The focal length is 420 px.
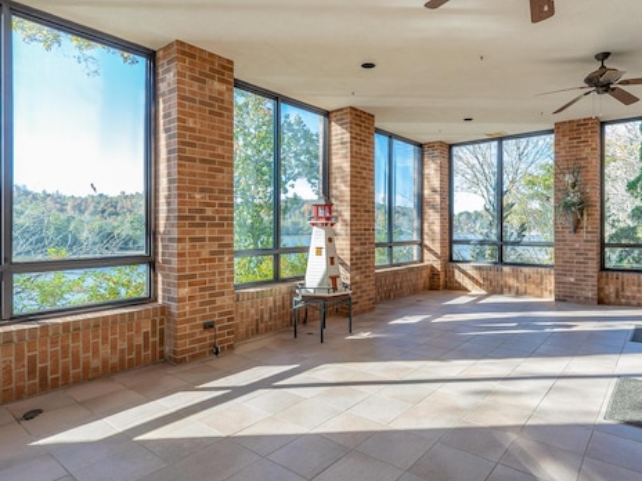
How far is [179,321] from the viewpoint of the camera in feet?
13.3

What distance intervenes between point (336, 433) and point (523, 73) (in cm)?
417

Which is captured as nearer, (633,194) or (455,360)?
(455,360)

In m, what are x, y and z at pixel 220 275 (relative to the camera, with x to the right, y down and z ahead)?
(-1.01, 0.36, 4.42)

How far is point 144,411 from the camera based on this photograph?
10.1 feet

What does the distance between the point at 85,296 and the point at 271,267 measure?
7.05 ft

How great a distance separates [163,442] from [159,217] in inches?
88.9

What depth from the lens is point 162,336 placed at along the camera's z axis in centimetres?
416

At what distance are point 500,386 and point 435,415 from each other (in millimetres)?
799

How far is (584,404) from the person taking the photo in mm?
2915

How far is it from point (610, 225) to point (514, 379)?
15.2 feet

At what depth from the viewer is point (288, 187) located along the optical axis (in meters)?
5.69

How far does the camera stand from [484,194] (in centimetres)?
797

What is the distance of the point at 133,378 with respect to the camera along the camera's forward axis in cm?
374

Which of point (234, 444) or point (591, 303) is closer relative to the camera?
point (234, 444)

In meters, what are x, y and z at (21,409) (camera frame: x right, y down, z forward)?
(-2.10, 1.19, 3.19)

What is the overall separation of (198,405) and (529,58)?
14.3ft

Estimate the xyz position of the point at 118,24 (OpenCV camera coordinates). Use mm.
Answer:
(-1722, -1860, 3712)

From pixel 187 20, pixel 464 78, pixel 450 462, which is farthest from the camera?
pixel 464 78

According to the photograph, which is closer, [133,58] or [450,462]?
[450,462]

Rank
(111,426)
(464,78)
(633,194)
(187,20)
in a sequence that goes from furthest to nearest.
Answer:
(633,194) > (464,78) > (187,20) > (111,426)

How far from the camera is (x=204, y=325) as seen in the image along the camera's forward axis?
4266 mm

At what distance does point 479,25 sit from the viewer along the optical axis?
134 inches
